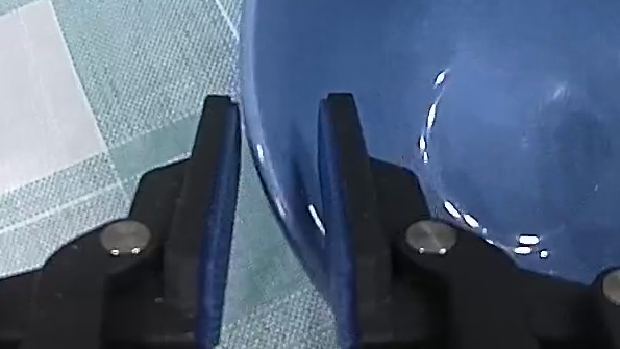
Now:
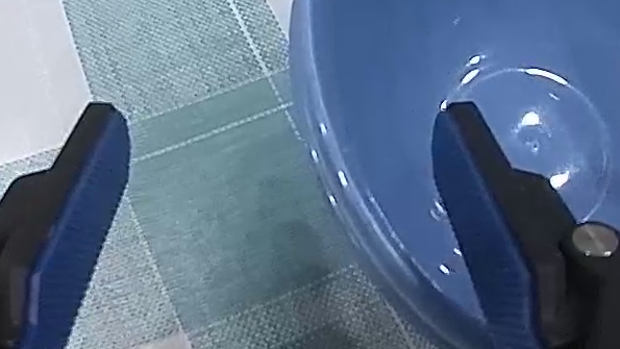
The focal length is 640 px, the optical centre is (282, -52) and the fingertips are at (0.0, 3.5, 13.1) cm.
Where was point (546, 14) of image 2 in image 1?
[527, 4]
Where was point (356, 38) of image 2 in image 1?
[322, 44]
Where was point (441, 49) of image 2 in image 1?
[417, 46]
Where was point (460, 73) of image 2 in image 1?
[437, 69]
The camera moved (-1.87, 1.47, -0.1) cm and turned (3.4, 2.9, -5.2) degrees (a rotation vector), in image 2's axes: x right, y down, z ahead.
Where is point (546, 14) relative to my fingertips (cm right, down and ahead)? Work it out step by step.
Same point in image 1: (527, 4)
Lens distortion: too large to triangulate
Depth by eye ≈ 19.8 cm
Right of the camera ≈ 8.7 cm
Down from the camera ≈ 2.2 cm
Offset = (right, down, depth) - fingertips = (8.7, 2.2, 19.8) - (0.0, 3.5, 13.1) = (8.7, -1.3, 6.7) cm
Between the fingers? no
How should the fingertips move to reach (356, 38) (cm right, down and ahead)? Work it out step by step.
Same point in image 1: (322, 44)
Lens distortion: small
With the camera's turn undone = (322, 44) rotated by (-3.4, -2.9, 5.2) degrees = (279, 85)
Shift in x = 279 - 356 = -77 px
Pixels from centre = 279 - 282 = -3 px
Depth = (focal length × move right - pixels from centre × move ahead) / shift = (640 × (-1.87) - (-3) × (-0.1)) / (-77) = (-1196.8 - 0.3) / (-77) = -1197.1 / (-77) = 15.5 cm
Right of the camera = (x - centre x) × depth / focal length = (356 - 282) × 15.5 / 640 = 1.8 cm
Down from the camera = (y - centre y) × depth / focal length = (38 - (-52)) × 15.5 / 640 = 2.2 cm
Offset = (right, down, depth) - fingertips = (1.8, 2.2, 15.5) - (0.0, 3.5, 13.1) = (1.8, -1.3, 2.4) cm
Between the fingers? no
